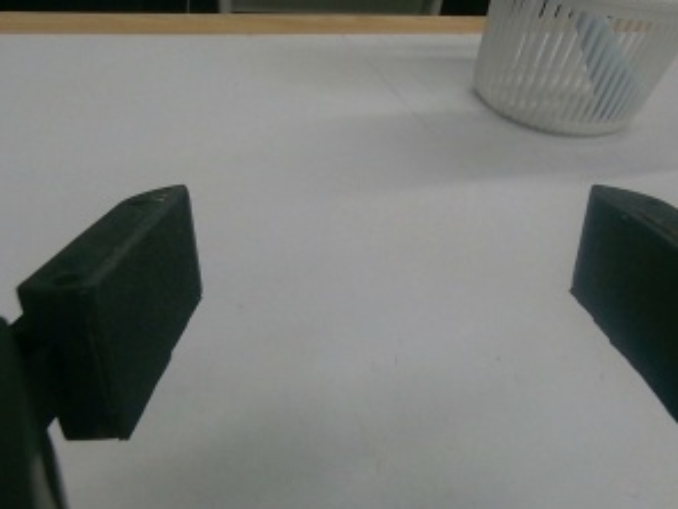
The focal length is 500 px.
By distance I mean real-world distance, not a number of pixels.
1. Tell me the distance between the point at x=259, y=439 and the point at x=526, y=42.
About 11.1in
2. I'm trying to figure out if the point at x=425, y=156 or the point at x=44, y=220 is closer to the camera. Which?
The point at x=44, y=220
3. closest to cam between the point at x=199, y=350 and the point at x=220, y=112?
The point at x=199, y=350
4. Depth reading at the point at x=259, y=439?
About 6.3in
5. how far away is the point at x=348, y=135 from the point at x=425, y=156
About 1.9in
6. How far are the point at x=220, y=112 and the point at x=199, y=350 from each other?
About 6.8in
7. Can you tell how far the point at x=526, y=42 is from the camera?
About 12.1in
